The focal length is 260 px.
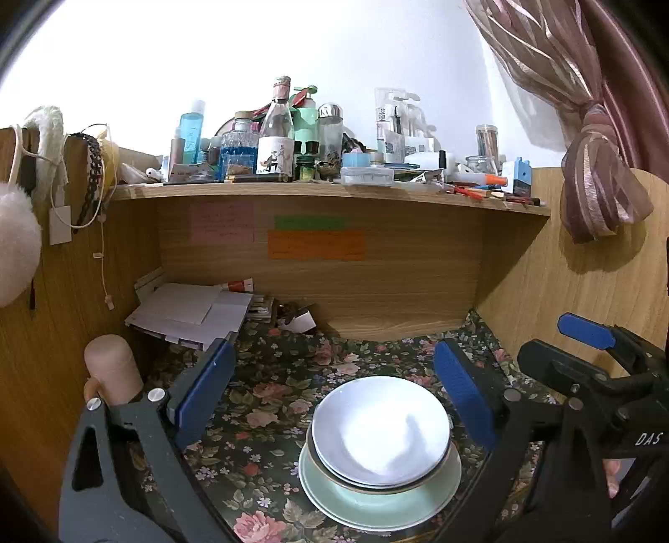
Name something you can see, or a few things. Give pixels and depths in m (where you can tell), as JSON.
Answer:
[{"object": "green plate", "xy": [379, 497]}, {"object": "bowls", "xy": [379, 430], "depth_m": 0.264}]

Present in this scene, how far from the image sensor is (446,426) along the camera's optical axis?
21.8 centimetres

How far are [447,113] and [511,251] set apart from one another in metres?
0.368

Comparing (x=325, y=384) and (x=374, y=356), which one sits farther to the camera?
(x=374, y=356)

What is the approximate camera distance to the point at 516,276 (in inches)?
18.07

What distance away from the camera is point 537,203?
0.348 m

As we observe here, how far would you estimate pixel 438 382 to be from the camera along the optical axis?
1.435 ft

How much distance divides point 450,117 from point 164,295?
761mm

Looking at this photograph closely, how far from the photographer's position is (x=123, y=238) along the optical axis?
34.3 centimetres

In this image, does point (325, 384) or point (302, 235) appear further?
point (302, 235)

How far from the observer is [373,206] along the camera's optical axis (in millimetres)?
533

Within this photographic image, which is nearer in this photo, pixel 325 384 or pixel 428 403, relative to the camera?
pixel 428 403

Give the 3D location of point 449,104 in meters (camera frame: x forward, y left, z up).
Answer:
(0.501, -0.290, 0.415)

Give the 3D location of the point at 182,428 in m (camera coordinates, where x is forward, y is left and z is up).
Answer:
(0.057, 0.047, -0.049)

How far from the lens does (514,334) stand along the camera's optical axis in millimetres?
452

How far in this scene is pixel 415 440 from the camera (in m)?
0.241

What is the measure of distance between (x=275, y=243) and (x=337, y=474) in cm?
44.3

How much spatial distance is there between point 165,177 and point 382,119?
1.348 ft
